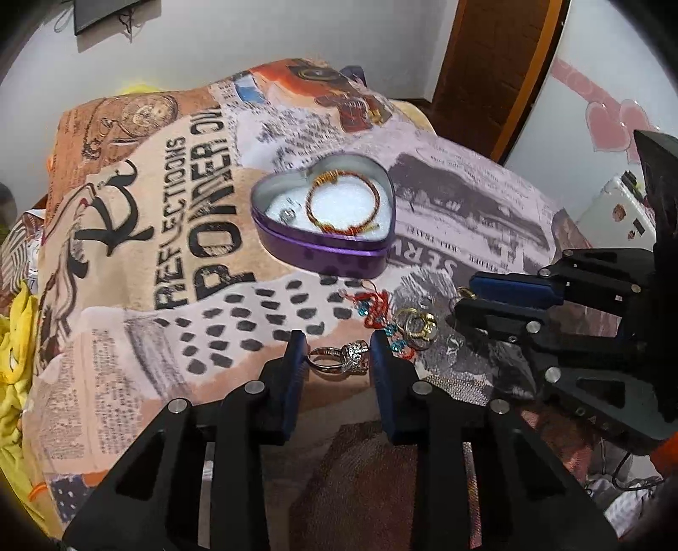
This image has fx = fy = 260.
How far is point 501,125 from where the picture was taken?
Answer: 1.327 m.
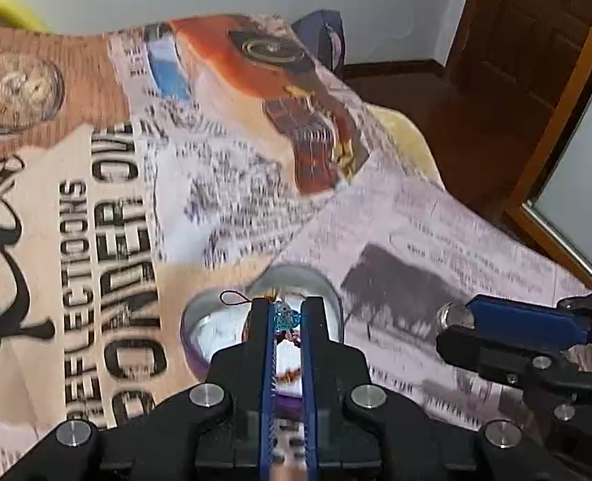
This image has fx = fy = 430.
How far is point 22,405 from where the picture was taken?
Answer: 0.195 m.
